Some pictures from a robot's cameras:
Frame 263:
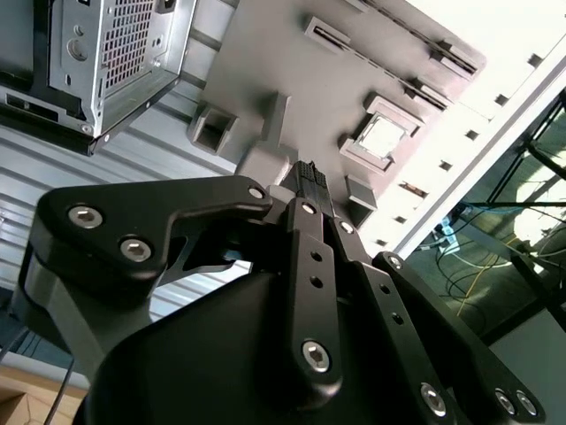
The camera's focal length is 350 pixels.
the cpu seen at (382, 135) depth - 34.0 centimetres.
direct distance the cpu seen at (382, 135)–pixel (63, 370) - 111.9 centimetres.
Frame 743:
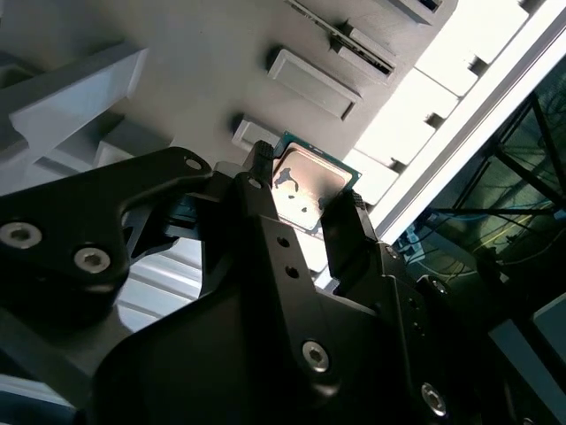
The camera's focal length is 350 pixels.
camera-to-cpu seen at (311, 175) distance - 14.7 centimetres.
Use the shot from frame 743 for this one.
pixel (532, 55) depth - 21.5 centimetres.
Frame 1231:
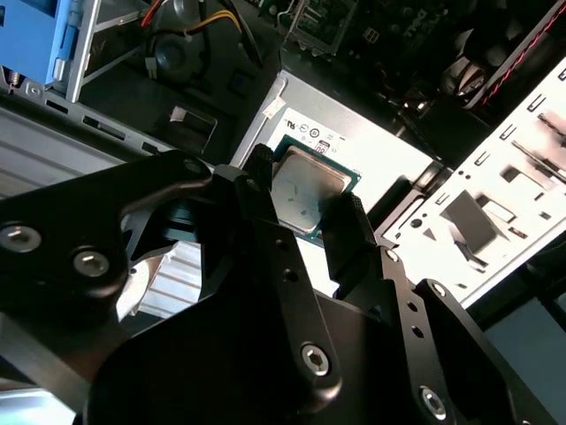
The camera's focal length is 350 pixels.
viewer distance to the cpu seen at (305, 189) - 14.6 centimetres.
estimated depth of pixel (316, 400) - 5.8 centimetres.
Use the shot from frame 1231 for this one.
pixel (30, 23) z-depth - 18.8 centimetres.
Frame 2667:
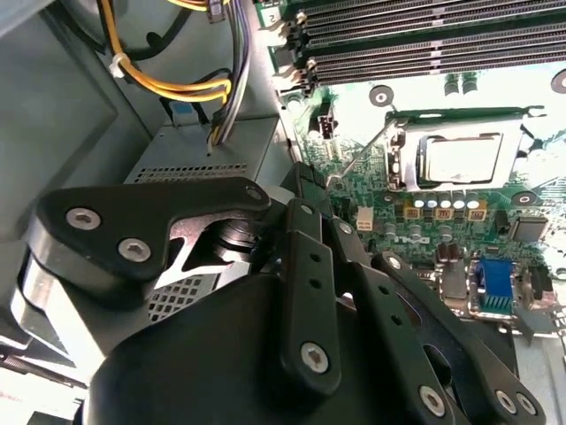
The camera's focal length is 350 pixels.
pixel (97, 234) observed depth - 7.4 centimetres.
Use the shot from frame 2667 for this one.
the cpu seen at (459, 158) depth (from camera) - 18.1 centimetres.
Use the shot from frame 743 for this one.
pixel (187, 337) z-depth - 6.4 centimetres.
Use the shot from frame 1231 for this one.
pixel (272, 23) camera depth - 33.4 centimetres.
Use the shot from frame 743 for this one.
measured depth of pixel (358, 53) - 18.9 centimetres.
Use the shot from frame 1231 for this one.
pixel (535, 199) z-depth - 45.3 centimetres.
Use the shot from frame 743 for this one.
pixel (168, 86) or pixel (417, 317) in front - Pixel (417, 317).
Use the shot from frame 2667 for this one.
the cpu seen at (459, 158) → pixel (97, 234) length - 17.2 centimetres.
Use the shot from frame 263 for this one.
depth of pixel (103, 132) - 20.4 centimetres.
